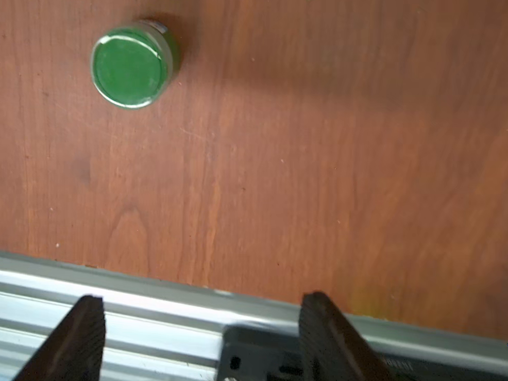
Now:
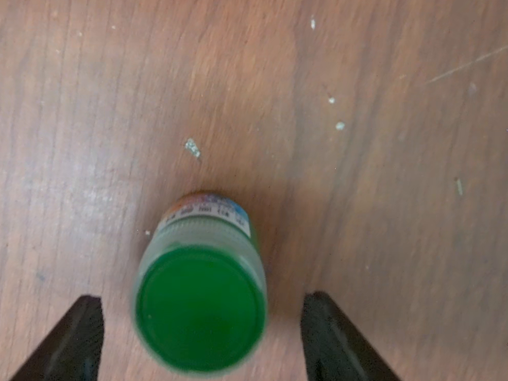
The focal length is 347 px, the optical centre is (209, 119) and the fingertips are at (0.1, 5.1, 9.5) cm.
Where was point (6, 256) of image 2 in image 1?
[21, 82]
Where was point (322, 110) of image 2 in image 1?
out of view
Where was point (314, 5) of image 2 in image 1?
out of view
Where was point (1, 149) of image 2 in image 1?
[5, 7]
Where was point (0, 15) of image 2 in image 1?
out of view
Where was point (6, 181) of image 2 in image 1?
[12, 30]
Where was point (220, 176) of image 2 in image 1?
[150, 7]
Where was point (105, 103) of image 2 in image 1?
out of view
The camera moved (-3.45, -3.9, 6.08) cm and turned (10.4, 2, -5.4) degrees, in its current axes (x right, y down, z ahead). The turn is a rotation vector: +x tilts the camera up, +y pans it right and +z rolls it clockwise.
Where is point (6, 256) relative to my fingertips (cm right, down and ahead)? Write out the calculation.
Same point in image 1: (21, 82)
Lens distortion: small, but non-square pixels can throw off triangulation
Depth ≈ 12.1 cm
Right of the camera ≈ -7.1 cm
Down from the camera ≈ 4.4 cm
From the fingertips = (right, down, depth) − fingertips = (-7.1, 4.4, 12.1) − (0.1, 5.1, 9.5) = (-7.2, -0.7, 2.6) cm
Is that point where the fingertips would close? no
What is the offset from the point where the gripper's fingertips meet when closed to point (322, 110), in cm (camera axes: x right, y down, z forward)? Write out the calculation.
Same point in image 1: out of view, so can't triangulate
Depth ≈ 10.7 cm
Right of the camera = (x − centre x) × depth / focal length = (322 − 209) × 10.7 / 347 = 3.5 cm
Down from the camera = (y − centre y) × depth / focal length = (110 − 119) × 10.7 / 347 = -0.3 cm
From the fingertips = (right, down, depth) − fingertips = (3.5, -0.3, 10.7) − (0.1, 5.1, 9.5) = (3.4, -5.4, 1.2) cm
Is that point where the fingertips would close? no
